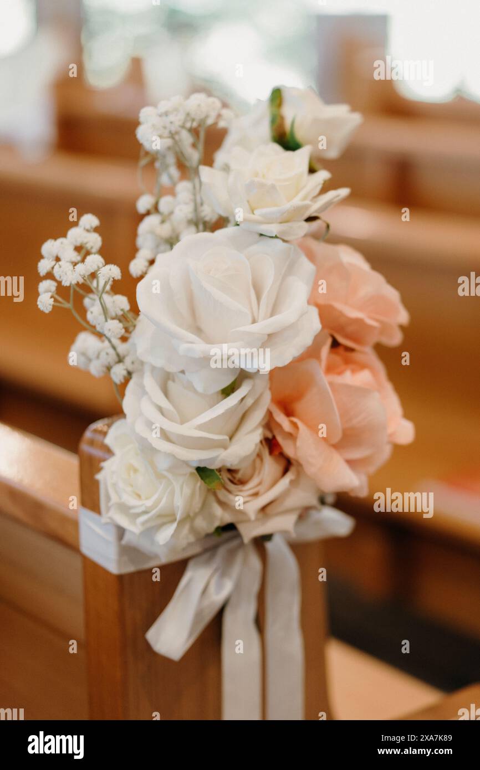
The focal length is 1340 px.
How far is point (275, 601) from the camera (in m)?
0.90
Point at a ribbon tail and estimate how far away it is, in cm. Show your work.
Pixel: (284, 635)
Endpoints: (280, 536), (288, 720)
Apparent span = √((288 - 280)² + (720 - 536)²) = 184 px
True span ≈ 12.5 cm
Depth = focal length · true span / apparent span = 1340 · 12.5 / 184 = 91.0 cm
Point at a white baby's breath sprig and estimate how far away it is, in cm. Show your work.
Pixel: (94, 299)
Endpoints: (68, 231), (120, 402)
Apparent span = √((120 - 68)² + (402 - 231)²) = 179 px
True span ≈ 10.4 cm
Depth = focal length · true span / apparent span = 1340 · 10.4 / 179 = 77.9 cm
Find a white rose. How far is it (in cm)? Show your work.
Pixel: (224, 304)
Endpoints: (134, 330), (312, 280)
Apparent span = √((312 - 134)² + (330 - 280)²) = 185 px
True span ≈ 10.2 cm
Depth = focal length · true span / apparent span = 1340 · 10.2 / 185 = 73.9 cm
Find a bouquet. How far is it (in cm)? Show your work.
Pixel: (234, 329)
Endpoints: (165, 653), (215, 98)
Apparent span = √((215 - 165)² + (653 - 98)²) = 557 px
True span ≈ 32.4 cm
Depth = focal length · true span / apparent span = 1340 · 32.4 / 557 = 77.9 cm
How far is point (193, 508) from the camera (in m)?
0.77
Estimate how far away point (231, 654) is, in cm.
87.6
